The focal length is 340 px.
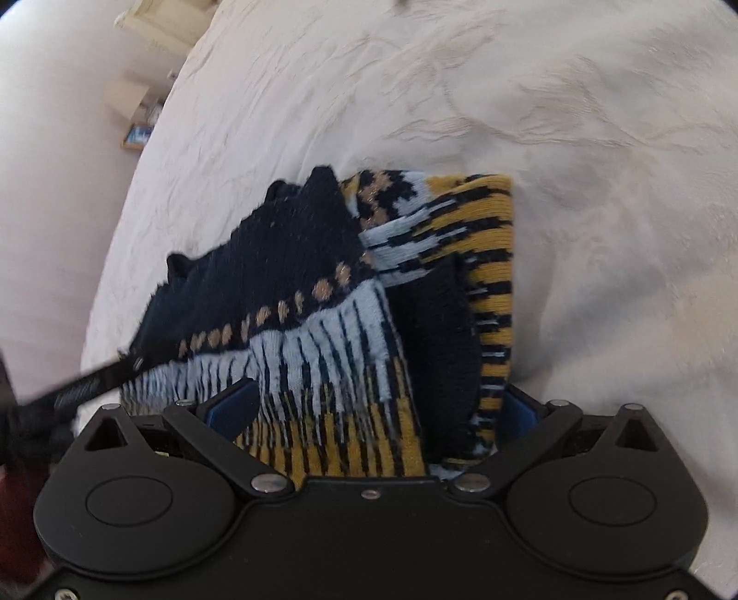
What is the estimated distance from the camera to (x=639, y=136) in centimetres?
9.8

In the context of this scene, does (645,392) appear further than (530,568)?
Yes

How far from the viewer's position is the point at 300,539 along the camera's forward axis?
0.044 meters

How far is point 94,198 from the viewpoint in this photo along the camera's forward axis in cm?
117.9

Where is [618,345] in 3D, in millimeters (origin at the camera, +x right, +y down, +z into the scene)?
(90, 15, 103)

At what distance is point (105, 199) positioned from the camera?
1231 millimetres

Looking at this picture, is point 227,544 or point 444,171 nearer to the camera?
point 227,544

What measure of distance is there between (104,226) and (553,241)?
177.3cm

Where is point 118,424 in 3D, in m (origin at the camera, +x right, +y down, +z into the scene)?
(-0.066, 0.031, 0.068)

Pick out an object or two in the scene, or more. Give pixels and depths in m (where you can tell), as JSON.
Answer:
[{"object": "bedspread", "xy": [577, 162], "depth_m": 0.116}, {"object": "sweater", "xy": [332, 300]}]

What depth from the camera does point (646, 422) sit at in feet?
0.219

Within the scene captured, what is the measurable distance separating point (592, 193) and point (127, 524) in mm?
171

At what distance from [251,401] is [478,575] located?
0.107m

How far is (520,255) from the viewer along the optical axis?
0.418 ft

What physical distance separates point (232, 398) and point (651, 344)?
0.153 m

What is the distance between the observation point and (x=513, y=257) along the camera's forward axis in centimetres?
12.6

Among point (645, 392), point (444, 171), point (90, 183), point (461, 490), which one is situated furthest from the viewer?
point (90, 183)

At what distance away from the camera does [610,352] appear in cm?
10.4
